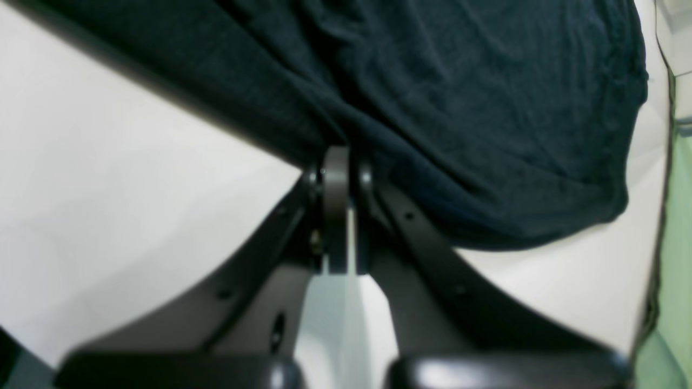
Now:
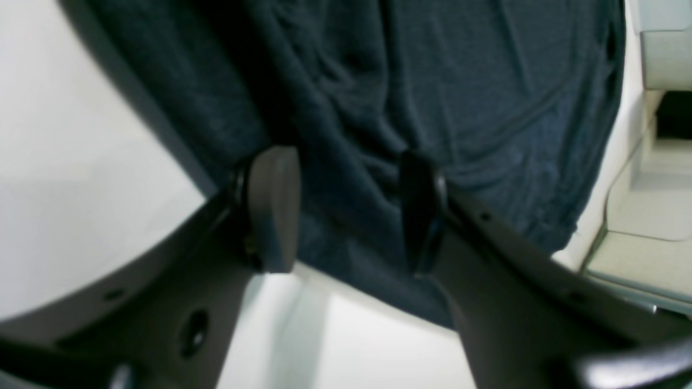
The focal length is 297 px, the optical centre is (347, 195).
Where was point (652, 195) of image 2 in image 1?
out of view
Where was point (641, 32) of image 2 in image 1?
out of view
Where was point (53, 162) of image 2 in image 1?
[110, 110]
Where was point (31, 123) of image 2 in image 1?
[80, 80]
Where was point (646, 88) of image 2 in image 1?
out of view
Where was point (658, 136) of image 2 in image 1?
out of view
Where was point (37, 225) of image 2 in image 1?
[117, 168]
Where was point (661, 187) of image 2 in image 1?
out of view
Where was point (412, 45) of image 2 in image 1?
out of view
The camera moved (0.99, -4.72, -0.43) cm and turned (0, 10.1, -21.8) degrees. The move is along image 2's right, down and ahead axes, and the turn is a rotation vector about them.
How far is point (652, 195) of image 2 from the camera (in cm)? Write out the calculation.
Match in image 1: out of view, so can't triangulate
Depth by eye ≈ 48.8 cm
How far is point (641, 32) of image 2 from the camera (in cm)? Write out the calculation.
Match in image 1: out of view, so can't triangulate
Depth by eye ≈ 46.7 cm
